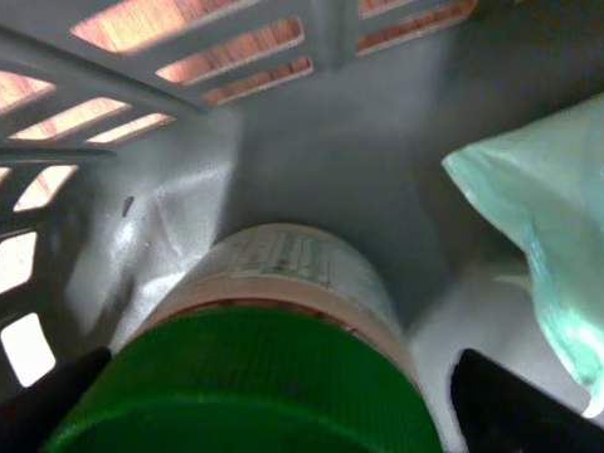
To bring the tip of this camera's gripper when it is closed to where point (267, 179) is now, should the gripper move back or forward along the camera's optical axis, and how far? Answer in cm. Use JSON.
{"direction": "forward", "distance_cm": 2.5}

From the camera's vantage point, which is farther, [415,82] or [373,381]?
[415,82]

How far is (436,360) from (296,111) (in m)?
0.09

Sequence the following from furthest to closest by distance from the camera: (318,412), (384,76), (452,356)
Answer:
(452,356) → (384,76) → (318,412)

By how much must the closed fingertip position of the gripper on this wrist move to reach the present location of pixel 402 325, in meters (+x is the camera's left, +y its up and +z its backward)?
(-0.038, 0.002, -0.036)

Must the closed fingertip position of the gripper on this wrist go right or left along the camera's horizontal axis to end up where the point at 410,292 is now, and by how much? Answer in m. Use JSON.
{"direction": "right", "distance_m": 0.039}

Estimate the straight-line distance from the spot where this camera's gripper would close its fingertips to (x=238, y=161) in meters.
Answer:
0.06

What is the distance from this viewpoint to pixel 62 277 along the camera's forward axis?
122 mm

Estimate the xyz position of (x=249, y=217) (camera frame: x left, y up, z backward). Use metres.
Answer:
(0.016, 0.003, -0.124)

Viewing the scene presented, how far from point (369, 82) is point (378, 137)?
15 millimetres

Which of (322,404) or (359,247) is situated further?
(359,247)

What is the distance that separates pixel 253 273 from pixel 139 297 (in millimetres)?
62

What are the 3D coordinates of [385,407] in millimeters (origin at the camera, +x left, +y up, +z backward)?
(-13, -28, -64)

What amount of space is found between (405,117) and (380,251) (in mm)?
39

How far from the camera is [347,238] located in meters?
0.12

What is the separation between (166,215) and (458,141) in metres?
0.09

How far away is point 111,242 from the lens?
124mm

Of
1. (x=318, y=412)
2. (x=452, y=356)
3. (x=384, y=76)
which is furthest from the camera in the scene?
(x=452, y=356)

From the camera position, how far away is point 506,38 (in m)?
0.11

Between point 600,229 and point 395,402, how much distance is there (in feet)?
0.23

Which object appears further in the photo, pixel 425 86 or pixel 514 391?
pixel 425 86

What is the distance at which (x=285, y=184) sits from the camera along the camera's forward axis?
0.396 feet

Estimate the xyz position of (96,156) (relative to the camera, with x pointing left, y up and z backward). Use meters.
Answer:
(0.056, 0.019, -0.108)

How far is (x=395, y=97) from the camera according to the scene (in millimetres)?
112

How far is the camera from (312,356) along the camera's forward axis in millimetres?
66

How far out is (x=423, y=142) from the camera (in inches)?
4.57

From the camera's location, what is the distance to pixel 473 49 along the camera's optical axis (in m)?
0.11
